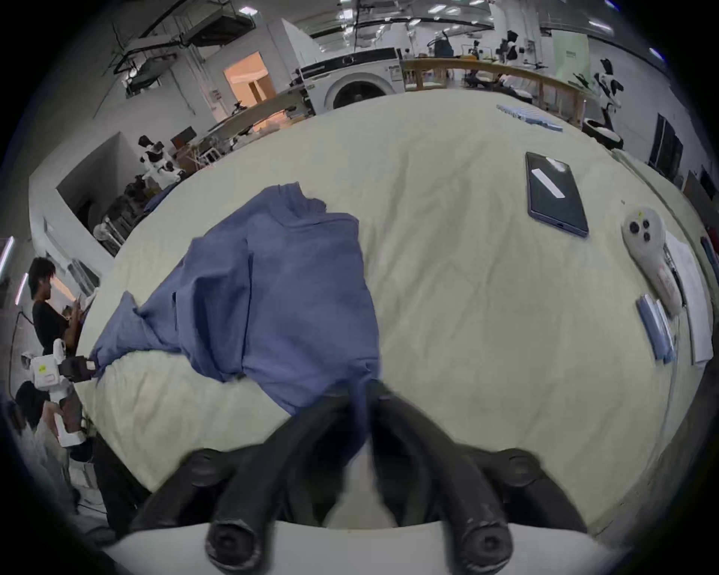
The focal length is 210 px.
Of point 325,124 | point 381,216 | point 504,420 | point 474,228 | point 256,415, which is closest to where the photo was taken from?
point 504,420

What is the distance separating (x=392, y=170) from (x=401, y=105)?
0.486m

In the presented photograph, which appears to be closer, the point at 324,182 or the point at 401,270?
the point at 401,270

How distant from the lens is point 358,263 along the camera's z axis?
0.174 meters

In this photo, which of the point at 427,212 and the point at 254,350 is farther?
the point at 427,212

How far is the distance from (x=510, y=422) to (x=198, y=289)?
243 millimetres

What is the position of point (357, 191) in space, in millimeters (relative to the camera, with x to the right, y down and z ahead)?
(-2, -119, 246)

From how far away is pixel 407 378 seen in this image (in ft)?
0.415

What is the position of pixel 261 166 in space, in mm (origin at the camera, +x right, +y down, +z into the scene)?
(-235, -293, 426)

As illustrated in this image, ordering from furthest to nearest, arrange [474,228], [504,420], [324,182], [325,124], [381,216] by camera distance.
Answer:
[325,124] > [324,182] > [381,216] > [474,228] > [504,420]

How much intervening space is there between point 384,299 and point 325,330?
5.3cm

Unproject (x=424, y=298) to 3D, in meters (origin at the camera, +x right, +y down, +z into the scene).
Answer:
(0.048, 0.007, 0.151)

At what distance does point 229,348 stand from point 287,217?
13.5cm

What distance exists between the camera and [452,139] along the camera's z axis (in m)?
0.280

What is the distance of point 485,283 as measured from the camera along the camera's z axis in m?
0.143

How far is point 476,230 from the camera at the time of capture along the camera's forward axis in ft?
0.560

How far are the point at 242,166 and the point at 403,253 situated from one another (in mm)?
604

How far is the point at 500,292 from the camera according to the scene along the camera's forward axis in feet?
0.448

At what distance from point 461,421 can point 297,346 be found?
0.114 m

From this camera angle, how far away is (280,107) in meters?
1.104

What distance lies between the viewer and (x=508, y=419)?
0.308 ft

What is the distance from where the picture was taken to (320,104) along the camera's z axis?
1.012 metres

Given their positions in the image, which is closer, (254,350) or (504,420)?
(504,420)
